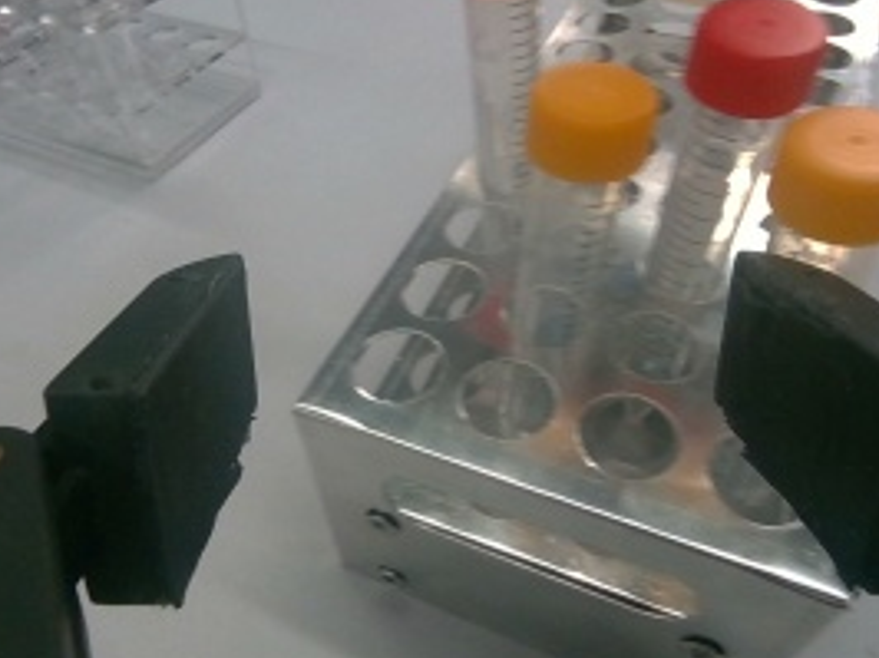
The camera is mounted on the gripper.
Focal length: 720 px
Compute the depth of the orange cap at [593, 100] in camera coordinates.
~11.3 cm

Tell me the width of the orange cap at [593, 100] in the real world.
~1.9 cm

